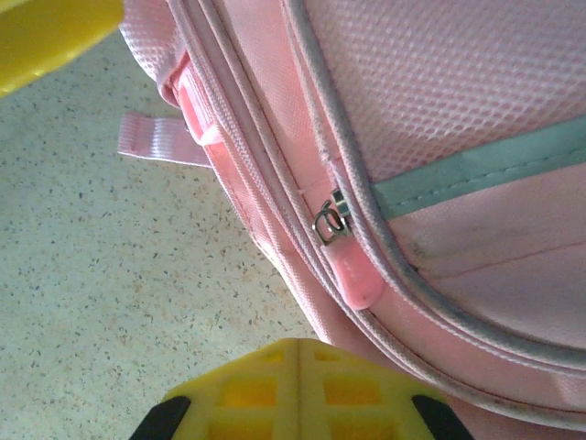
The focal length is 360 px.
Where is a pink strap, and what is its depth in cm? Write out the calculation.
Position in the image: (147, 137)
Edges: (163, 161), (169, 118)
Size in the image = sqrt((169 - 163)^2 + (161 - 118)^2) = 43 px
Real size: about 2.6 cm
Depth = focal length * real size / size in the image = 360 * 2.6 / 43 = 21.8 cm
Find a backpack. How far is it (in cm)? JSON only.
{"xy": [394, 146], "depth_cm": 8.5}
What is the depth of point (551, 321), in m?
0.084
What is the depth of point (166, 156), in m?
0.219
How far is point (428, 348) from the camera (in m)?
0.104
